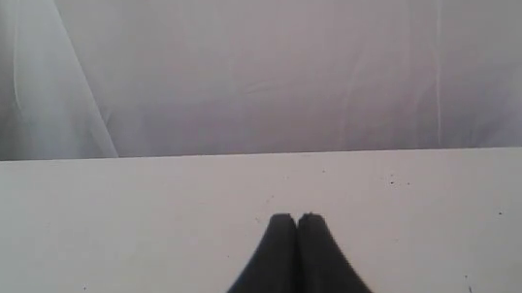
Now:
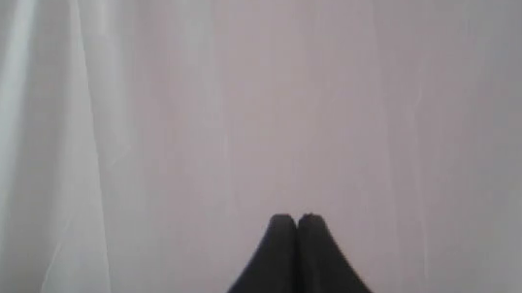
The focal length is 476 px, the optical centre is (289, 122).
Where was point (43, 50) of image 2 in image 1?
out of view
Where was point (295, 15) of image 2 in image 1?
out of view
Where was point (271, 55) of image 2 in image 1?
out of view
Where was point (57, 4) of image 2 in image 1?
out of view
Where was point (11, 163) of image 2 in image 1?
out of view
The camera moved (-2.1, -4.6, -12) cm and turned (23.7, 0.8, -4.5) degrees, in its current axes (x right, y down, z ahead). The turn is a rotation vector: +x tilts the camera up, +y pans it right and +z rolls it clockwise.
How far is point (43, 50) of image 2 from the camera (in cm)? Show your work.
In image 1: out of view, so can't triangulate
Estimated depth ≈ 63.6 cm
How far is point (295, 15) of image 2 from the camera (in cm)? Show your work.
In image 1: out of view, so can't triangulate
Estimated depth ≈ 58.3 cm
